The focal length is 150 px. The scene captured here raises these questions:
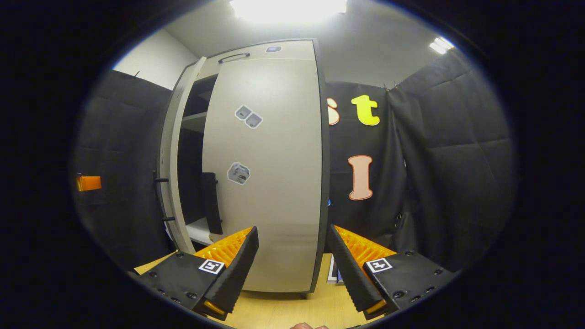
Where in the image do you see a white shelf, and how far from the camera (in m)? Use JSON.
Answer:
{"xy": [199, 230], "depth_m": 0.410}

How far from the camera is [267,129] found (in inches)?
10.55

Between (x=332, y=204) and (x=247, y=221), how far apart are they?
607mm

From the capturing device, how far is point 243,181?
0.27 m

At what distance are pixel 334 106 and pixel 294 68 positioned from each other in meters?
0.67

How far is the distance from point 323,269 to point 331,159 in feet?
2.26

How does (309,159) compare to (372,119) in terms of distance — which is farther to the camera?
(372,119)

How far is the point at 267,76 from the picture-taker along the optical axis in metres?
0.27

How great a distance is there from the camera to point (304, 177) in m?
0.27

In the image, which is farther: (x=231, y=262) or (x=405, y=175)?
(x=405, y=175)

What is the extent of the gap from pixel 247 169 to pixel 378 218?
2.926 feet

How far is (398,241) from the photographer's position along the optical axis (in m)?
0.65

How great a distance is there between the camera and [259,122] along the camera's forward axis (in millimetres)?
268

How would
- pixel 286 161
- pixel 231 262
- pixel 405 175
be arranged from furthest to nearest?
1. pixel 405 175
2. pixel 286 161
3. pixel 231 262

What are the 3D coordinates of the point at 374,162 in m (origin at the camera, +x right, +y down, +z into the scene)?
(0.499, -0.035, 0.806)

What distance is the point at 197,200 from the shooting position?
519 mm

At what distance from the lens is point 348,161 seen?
803 millimetres

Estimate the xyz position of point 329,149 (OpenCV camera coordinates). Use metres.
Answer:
(0.067, -0.039, 0.270)
